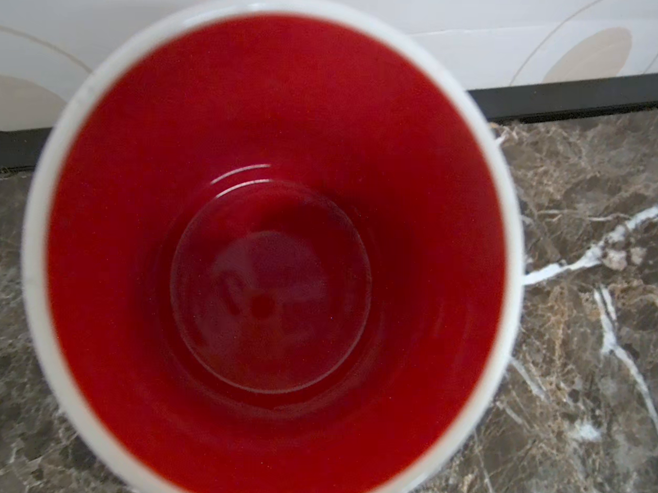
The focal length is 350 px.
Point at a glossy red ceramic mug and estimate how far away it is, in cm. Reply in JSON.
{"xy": [274, 248], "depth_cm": 13.3}
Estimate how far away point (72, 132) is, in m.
0.063
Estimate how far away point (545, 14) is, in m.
0.188
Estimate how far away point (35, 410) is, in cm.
14.0
